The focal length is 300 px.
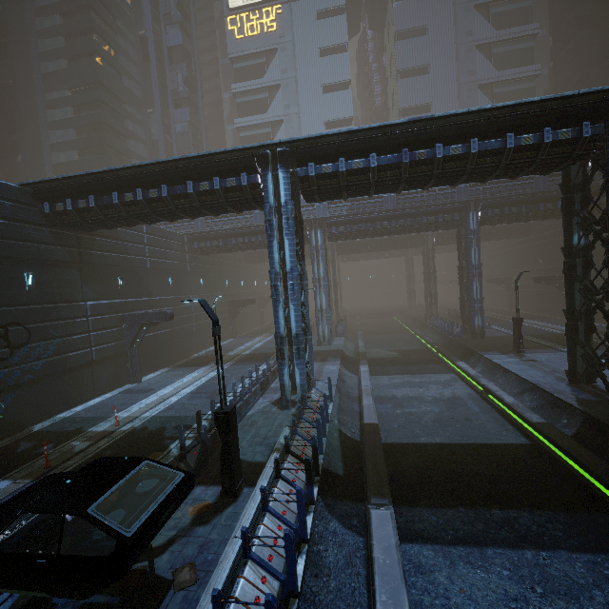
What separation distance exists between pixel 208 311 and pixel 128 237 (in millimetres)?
18012

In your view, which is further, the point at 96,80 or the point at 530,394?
the point at 96,80

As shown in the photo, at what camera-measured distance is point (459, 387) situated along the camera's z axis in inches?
733

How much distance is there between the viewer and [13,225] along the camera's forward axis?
14.8 meters

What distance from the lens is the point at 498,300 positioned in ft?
166

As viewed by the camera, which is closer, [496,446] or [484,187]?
[496,446]

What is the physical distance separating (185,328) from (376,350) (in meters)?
18.7

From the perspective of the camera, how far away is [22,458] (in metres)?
11.9

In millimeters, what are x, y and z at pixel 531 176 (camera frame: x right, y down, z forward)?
(18633, -10508, 25000)

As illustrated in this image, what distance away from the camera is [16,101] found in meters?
38.9

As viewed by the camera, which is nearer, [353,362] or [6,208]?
[6,208]

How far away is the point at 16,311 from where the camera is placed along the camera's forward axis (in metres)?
14.6

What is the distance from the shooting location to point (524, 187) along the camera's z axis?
82.6 ft

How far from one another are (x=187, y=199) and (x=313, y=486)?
1341 cm

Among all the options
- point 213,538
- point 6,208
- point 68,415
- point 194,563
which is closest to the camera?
point 194,563

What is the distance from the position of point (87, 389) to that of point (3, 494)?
31.0 ft

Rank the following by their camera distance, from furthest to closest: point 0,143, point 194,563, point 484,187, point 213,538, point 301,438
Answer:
1. point 0,143
2. point 484,187
3. point 301,438
4. point 213,538
5. point 194,563

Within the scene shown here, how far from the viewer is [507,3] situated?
47.1 m

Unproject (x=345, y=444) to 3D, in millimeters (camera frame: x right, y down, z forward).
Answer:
(1693, 5740, 12453)

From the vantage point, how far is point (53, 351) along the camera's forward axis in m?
16.2

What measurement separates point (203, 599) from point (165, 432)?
9.38 m

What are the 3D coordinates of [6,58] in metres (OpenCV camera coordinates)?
(-37.96, -31.30, 38.75)

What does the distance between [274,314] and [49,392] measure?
1289 centimetres
